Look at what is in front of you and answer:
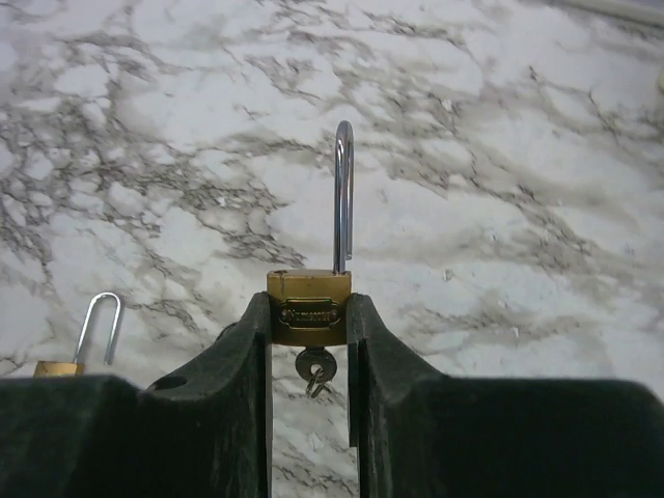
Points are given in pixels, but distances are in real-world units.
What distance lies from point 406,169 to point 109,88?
0.944 ft

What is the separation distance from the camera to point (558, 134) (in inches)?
12.90

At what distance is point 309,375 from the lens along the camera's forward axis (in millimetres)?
151

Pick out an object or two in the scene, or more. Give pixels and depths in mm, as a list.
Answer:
- key (314, 366): 152 mm
- brass padlock (308, 301): 141 mm

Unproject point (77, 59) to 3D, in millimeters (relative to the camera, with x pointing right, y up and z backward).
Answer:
(-252, 188, -397)

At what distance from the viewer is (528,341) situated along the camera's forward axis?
27.3 cm

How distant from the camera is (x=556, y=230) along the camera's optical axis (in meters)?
0.299

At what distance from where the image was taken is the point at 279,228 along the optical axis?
12.43 inches

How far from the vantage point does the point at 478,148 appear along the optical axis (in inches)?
12.91

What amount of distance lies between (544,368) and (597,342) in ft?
0.133

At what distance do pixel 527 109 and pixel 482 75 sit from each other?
0.050 m

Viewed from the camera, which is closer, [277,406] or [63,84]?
[277,406]

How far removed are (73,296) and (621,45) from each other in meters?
0.503

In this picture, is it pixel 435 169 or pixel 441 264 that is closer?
pixel 441 264

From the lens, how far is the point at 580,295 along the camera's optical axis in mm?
281

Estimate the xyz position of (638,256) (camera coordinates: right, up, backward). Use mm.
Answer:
(217, -4, -288)

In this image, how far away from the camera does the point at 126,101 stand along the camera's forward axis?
37.3 centimetres

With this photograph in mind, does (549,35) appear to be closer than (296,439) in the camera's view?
No
